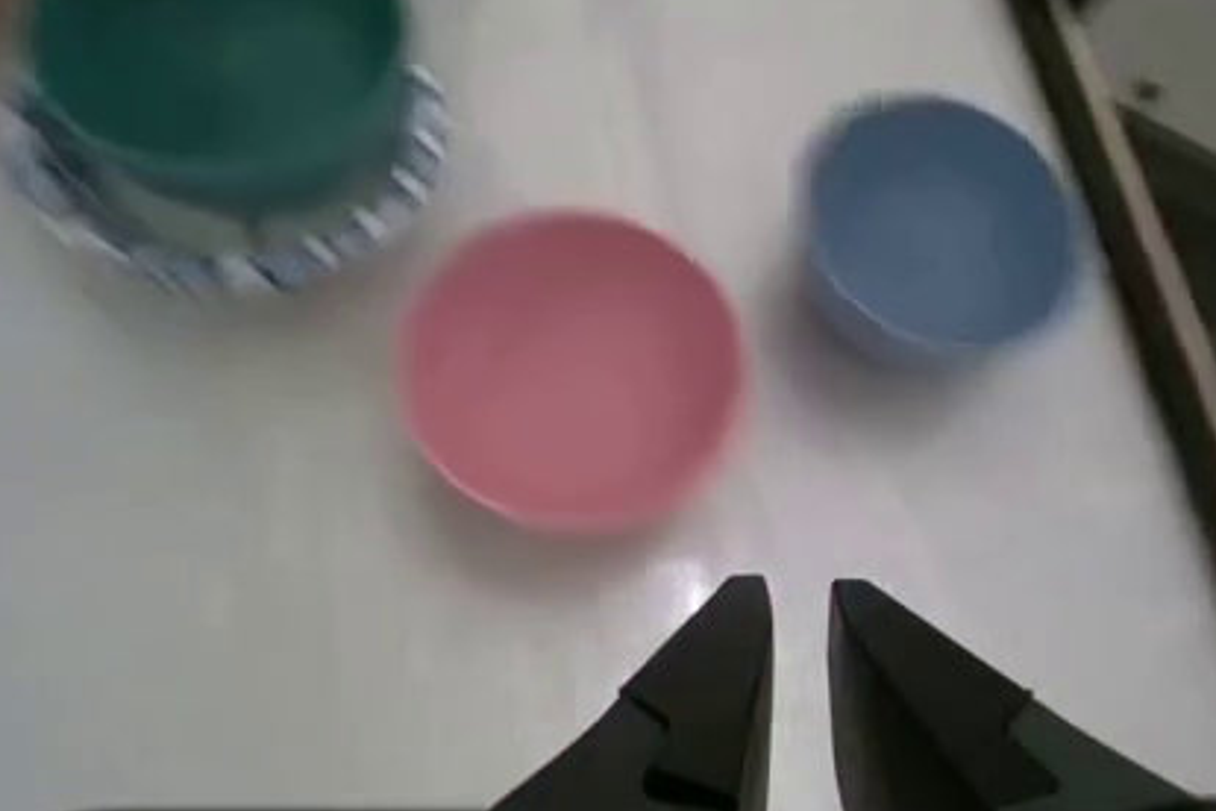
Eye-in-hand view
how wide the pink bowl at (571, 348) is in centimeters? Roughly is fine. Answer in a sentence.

The pink bowl at (571, 348) is approximately 15 cm in width.

